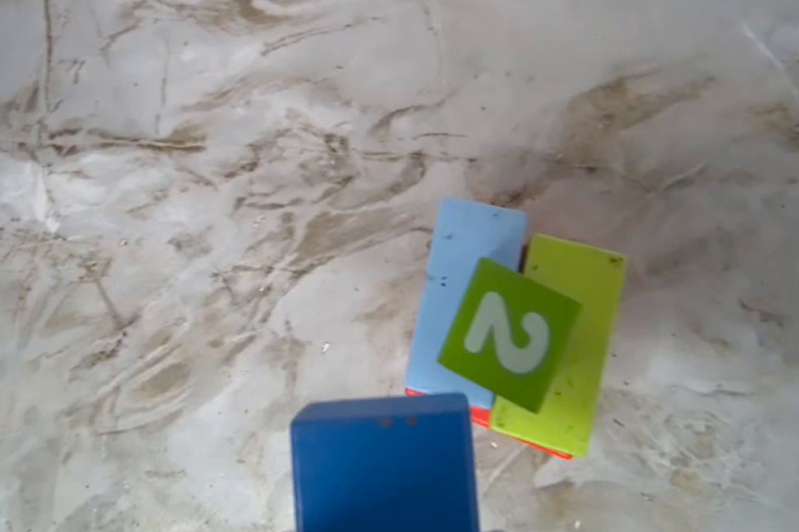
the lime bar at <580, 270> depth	0.17 meters
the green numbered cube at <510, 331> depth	0.14 meters
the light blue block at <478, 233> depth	0.18 meters
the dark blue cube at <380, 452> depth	0.09 meters
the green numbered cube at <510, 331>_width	0.03 meters
